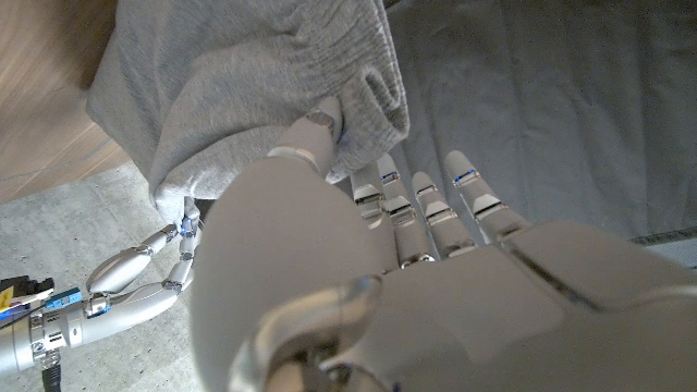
Estimate the depth separation of point (x=151, y=230) relative to point (x=570, y=105). Report lengths in inches. ~15.1in
i need the depth for point (x=407, y=81)
Report lengths in inches. ~25.2in
How far does point (x=407, y=81) sit from point (x=513, y=81), in inches? ~9.9in
does point (x=65, y=311) exceed 30in in distance from the camera
(Y/N) N
